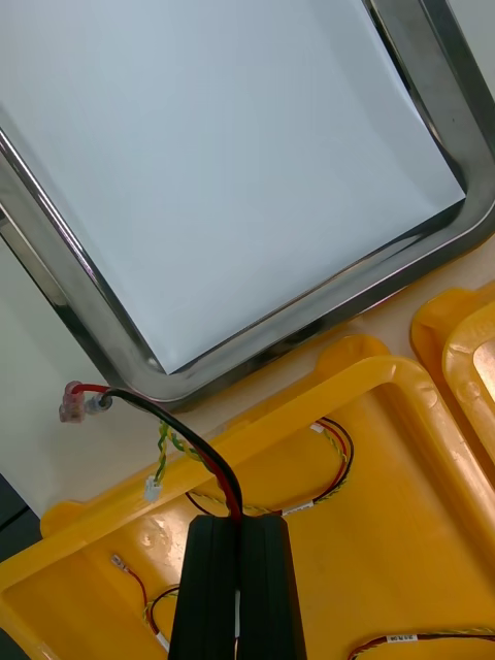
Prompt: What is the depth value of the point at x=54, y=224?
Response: In camera coordinates, the point at x=54, y=224 has a depth of 25.4 centimetres.

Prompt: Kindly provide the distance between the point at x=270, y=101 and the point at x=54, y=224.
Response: The vector from the point at x=270, y=101 to the point at x=54, y=224 has a length of 15.0 centimetres.

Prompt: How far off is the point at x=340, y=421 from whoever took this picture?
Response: The point at x=340, y=421 is at a depth of 28.0 centimetres.

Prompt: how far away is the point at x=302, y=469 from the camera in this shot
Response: In camera coordinates, the point at x=302, y=469 has a depth of 29.2 centimetres.

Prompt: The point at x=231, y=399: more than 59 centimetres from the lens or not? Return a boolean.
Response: false

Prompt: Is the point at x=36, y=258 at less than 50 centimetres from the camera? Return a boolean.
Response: true

